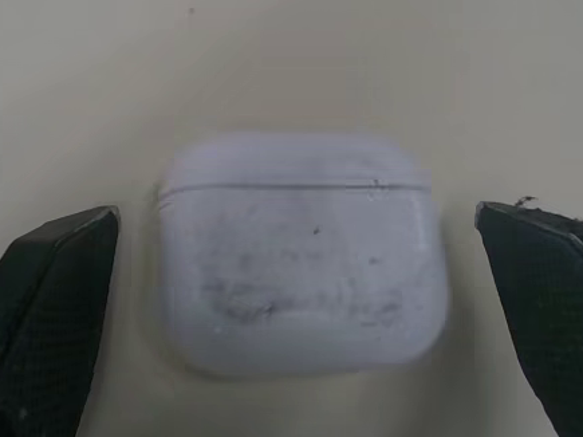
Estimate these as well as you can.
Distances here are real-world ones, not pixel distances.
Q1. Give me the direct distance from point (x=93, y=280) to point (x=271, y=414). Answer in a sentence.
A1. Point (x=271, y=414) lies at a distance from point (x=93, y=280) of about 1.5 inches.

Q2. Tell me the distance from the camera to point (x=144, y=302). Answer in a sentence.
A2. The camera is separated from point (x=144, y=302) by 3.6 inches.

Q3. Estimate how far from the lens point (x=271, y=414) is. Answer in a sentence.
A3. Point (x=271, y=414) lies at roughly 3.6 inches from the camera.

Q4. What's the spatial distance between point (x=69, y=405) and point (x=433, y=244)? Answer in a sentence.
A4. Taking depth into account, point (x=69, y=405) and point (x=433, y=244) are 2.6 inches apart.

